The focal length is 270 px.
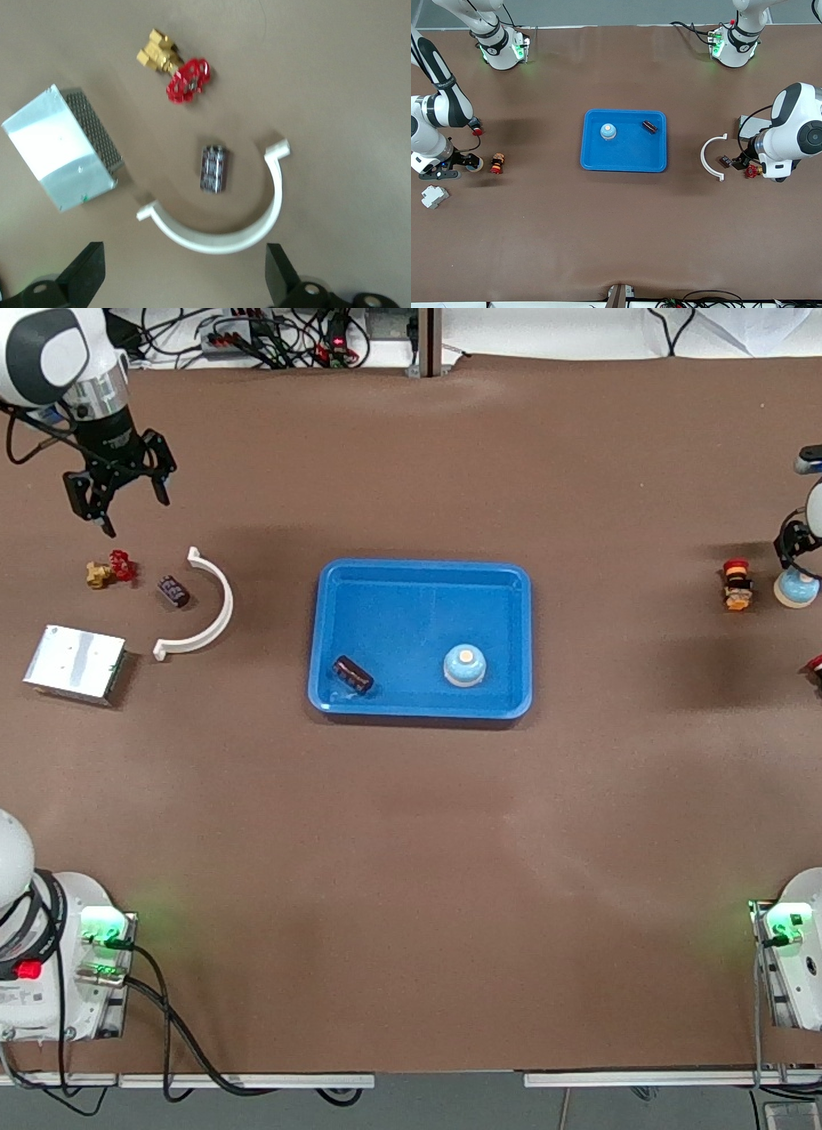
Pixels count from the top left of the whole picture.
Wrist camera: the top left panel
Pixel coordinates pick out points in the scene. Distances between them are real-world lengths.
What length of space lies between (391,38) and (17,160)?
469mm

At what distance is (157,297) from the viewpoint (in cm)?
40.4

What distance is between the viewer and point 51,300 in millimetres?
95

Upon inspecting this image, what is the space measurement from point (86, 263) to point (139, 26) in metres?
0.25

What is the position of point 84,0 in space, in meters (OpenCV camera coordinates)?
(-0.131, -0.166, 0.293)

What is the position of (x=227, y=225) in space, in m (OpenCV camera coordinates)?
(0.027, 0.090, 0.340)

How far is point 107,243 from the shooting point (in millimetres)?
393

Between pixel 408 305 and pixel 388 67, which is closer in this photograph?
pixel 388 67

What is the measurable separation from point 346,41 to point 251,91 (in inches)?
3.82

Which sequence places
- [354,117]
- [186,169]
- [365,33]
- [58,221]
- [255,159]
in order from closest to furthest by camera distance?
1. [365,33]
2. [354,117]
3. [255,159]
4. [186,169]
5. [58,221]

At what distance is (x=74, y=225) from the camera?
1.298 feet

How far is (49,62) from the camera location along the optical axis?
1.066ft

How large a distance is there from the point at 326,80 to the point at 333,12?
6.0cm

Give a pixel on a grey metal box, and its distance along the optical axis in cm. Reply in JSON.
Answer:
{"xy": [62, 148], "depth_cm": 31.3}

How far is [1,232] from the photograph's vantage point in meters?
0.43

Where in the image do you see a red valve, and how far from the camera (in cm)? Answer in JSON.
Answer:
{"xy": [186, 79], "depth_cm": 25.2}

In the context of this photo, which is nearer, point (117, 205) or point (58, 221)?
point (117, 205)

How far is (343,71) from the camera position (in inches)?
10.24

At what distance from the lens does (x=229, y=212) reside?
0.33m

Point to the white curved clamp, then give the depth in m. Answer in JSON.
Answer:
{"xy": [220, 236], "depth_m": 0.342}
